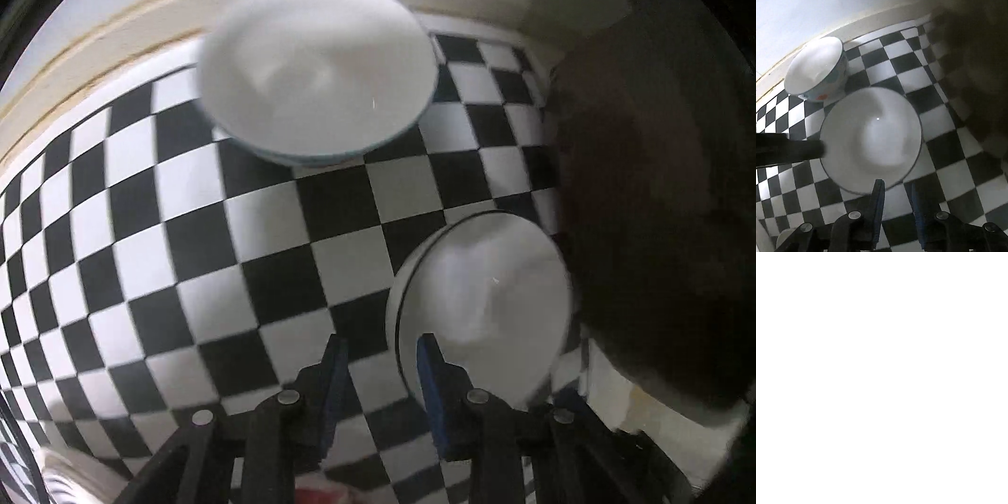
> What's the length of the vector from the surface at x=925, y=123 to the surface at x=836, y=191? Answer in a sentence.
The 3D distance between the surface at x=925, y=123 and the surface at x=836, y=191 comes to 6.2 in.
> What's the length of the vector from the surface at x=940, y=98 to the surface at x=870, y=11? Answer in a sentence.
The 3D distance between the surface at x=940, y=98 and the surface at x=870, y=11 comes to 9.1 in.
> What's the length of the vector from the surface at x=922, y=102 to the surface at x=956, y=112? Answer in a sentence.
The 3D distance between the surface at x=922, y=102 and the surface at x=956, y=112 comes to 2.0 in.
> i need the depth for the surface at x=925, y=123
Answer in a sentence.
Looking through the camera, the surface at x=925, y=123 is about 8.4 in away.
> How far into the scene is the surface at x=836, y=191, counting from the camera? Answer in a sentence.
The picture puts the surface at x=836, y=191 at a depth of 8.4 in.
